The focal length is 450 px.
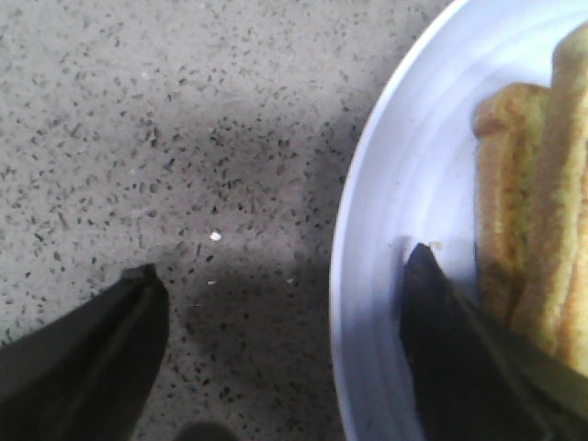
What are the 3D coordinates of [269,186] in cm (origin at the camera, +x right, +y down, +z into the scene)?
(-0.8, -0.4, 14.2)

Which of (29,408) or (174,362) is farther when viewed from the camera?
(174,362)

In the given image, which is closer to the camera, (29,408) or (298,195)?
(29,408)

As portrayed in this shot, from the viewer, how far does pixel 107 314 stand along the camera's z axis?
0.269ft

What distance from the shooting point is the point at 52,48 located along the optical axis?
0.469 ft

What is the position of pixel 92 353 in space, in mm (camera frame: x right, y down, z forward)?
(-34, 26, 76)

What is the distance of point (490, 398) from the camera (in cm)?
7.6

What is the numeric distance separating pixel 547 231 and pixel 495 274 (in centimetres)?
2.9

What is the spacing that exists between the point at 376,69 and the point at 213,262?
82mm

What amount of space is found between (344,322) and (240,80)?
3.28 inches

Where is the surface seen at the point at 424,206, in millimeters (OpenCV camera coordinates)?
(40, 2, 141)

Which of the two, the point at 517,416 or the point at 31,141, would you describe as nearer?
the point at 517,416

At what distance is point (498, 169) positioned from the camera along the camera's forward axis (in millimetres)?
129

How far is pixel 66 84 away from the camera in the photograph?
0.465ft

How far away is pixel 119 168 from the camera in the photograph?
0.139 meters

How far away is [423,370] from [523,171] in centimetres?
6.1

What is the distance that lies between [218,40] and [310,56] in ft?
0.100

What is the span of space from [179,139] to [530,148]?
102mm

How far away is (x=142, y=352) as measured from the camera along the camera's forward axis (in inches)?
3.76

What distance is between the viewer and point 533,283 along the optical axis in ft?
0.341

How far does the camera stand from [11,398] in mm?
59
